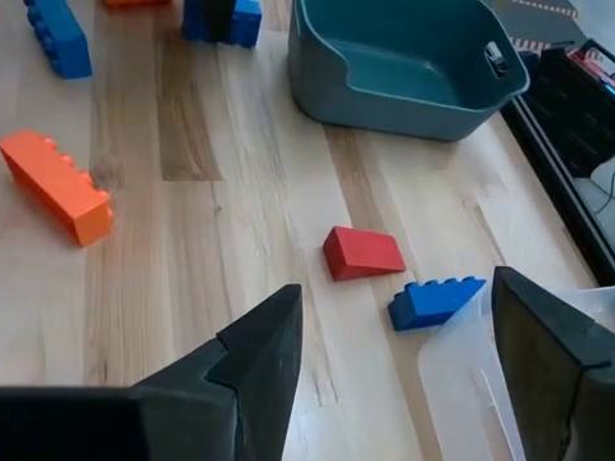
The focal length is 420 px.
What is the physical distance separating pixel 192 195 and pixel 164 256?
5.1 centimetres

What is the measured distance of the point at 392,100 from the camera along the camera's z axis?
1.089 ft

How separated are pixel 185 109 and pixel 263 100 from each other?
0.219 feet

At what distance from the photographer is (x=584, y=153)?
71.53 inches

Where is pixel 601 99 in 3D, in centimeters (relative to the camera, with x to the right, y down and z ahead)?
(124.8, -55.8, 166.7)

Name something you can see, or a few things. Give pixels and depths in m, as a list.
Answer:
- red wedge (360,251): 0.281 m

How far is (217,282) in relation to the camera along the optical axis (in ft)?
0.864

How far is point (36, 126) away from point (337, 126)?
223mm

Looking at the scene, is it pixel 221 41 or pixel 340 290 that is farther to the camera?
pixel 221 41

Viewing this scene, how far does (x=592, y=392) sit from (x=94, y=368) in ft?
0.742

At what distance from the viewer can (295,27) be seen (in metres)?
0.328

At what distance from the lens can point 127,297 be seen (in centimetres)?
24.4

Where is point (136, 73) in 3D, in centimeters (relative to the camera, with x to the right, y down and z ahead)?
(-13.4, -12.4, 33.8)

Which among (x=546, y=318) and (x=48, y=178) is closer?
(x=546, y=318)

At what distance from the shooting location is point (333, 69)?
30.7 cm

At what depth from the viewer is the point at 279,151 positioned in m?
0.335

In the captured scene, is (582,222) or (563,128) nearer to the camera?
(582,222)

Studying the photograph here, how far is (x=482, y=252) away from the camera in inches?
13.22
